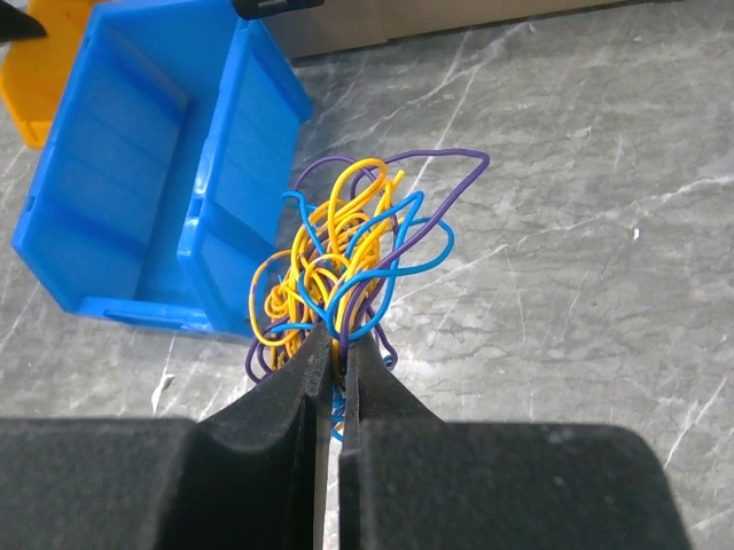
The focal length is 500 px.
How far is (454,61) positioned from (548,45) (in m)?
0.073

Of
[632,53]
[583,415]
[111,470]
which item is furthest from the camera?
[632,53]

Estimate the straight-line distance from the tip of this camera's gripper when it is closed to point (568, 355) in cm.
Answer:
22.1

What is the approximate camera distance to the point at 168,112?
0.455 meters

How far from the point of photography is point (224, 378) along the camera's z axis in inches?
15.22

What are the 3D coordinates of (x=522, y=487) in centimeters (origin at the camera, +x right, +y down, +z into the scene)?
(1.0, 1.3, 3.1)

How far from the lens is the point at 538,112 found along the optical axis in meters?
0.372

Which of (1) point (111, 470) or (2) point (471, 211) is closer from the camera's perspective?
(1) point (111, 470)

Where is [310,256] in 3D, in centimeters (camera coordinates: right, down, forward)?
(-1.8, -0.6, 15.8)

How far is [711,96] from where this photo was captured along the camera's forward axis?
338 millimetres

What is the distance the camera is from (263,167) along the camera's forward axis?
1.229 ft

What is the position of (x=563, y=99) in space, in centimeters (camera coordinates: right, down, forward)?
(14.6, -13.1, 36.9)

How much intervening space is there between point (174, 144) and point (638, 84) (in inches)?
15.43

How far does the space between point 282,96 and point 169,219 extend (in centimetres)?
15.2

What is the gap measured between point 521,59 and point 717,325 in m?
0.237

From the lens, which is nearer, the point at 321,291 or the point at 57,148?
the point at 321,291

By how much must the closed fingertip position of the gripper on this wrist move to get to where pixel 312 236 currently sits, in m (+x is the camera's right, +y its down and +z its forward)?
(-0.009, -0.030, 0.005)

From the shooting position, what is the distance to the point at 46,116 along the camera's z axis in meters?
0.487

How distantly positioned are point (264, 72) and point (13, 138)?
0.375 m

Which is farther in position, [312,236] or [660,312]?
[660,312]

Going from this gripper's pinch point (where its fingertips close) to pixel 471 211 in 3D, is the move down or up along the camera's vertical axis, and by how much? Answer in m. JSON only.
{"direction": "up", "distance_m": 0.065}

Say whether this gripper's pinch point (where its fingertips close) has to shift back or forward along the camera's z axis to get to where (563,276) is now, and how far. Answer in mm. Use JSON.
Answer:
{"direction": "forward", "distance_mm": 185}

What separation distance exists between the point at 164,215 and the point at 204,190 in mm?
168

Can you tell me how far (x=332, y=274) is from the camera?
0.470 ft

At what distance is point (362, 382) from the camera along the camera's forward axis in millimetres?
96

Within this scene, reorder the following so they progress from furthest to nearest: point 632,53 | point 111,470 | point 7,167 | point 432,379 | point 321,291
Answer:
point 7,167
point 632,53
point 432,379
point 321,291
point 111,470

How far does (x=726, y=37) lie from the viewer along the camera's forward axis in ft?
1.137
